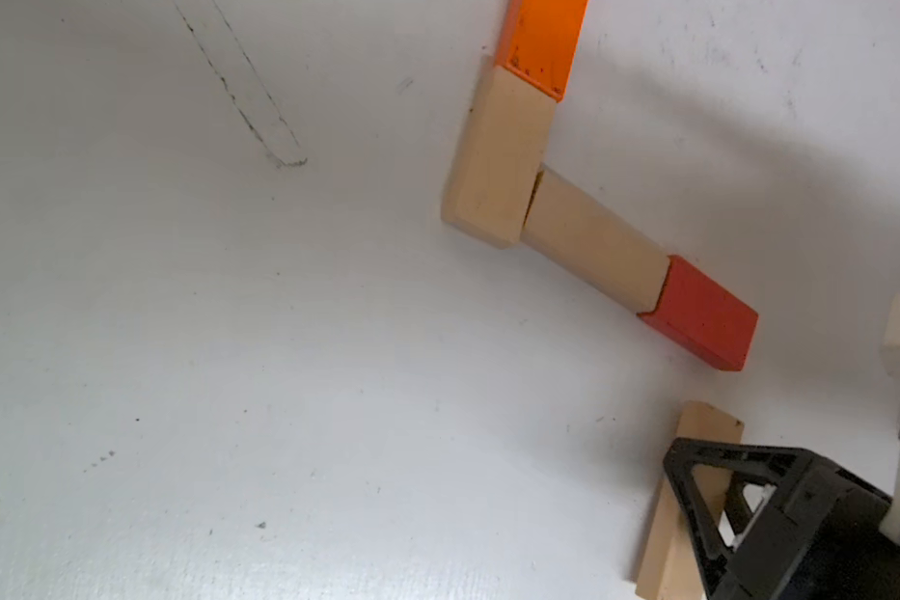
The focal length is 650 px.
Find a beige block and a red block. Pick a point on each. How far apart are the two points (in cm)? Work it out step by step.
Beige block: pixel (509, 118), depth: about 25.0 cm
Red block: pixel (695, 314), depth: about 29.5 cm
Offset across the image: about 11.1 cm
Depth offset = 29.5 - 25.0 = 4.5 cm
Straight-line distance = sqrt(offset across the image^2 + depth offset^2) = sqrt(11.1^2 + 4.5^2) = 12.0 cm
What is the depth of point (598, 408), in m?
0.290
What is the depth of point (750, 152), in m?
0.327
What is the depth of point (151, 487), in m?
0.210
